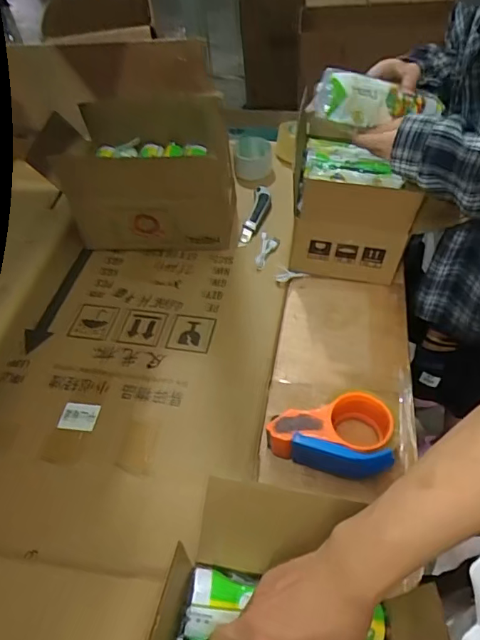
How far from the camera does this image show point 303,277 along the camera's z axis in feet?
2.779

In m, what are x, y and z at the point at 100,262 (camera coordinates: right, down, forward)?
(-0.254, -0.105, 0.899)

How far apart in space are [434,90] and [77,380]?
0.661 meters

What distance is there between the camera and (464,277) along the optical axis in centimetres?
83.1

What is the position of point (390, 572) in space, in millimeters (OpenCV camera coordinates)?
(100, 167, 327)

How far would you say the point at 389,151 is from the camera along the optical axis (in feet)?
2.160

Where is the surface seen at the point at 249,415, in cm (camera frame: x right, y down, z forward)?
(1.3, 13.3, 68.9)

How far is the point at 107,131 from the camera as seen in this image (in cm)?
93.1

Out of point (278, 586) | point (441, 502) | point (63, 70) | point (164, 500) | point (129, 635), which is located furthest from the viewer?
point (63, 70)

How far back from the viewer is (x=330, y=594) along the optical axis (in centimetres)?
33.6

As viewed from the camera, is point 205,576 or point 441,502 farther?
point 205,576

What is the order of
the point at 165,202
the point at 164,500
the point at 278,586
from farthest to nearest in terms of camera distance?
the point at 165,202, the point at 164,500, the point at 278,586

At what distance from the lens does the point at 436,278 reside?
865 mm

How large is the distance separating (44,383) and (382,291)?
22.03 inches

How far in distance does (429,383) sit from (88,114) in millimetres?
859

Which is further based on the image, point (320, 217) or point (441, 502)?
point (320, 217)

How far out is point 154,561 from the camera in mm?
551

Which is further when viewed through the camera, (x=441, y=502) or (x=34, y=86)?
(x=34, y=86)

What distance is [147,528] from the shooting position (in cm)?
57.8

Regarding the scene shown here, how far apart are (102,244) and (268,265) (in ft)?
1.011

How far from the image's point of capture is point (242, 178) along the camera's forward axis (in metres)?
1.046

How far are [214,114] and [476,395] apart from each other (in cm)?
74.9

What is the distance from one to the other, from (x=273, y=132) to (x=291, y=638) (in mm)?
1046
